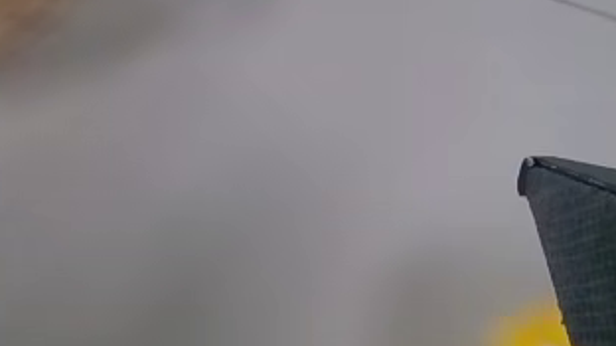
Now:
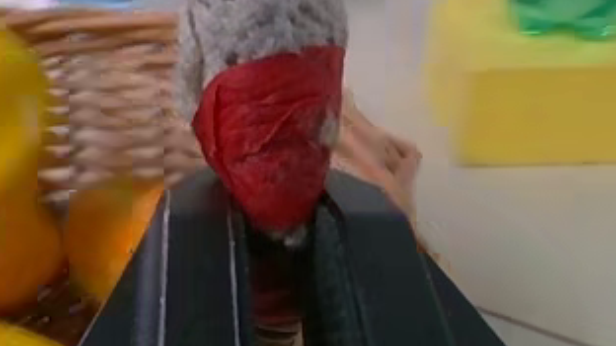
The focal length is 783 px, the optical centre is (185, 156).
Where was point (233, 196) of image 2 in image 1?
on the gripper
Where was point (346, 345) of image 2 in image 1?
on the gripper
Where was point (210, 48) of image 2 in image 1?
out of view
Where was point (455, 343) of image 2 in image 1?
on the gripper
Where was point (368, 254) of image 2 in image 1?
on the gripper
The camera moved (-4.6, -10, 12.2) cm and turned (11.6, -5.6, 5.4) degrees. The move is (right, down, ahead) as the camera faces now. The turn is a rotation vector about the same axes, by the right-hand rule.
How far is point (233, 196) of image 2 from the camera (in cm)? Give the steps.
Same point in image 1: it moves with the camera, so can't triangulate
Depth ≈ 8.1 cm
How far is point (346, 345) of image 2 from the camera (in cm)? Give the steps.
Same point in image 1: it moves with the camera, so can't triangulate
Depth ≈ 6.6 cm
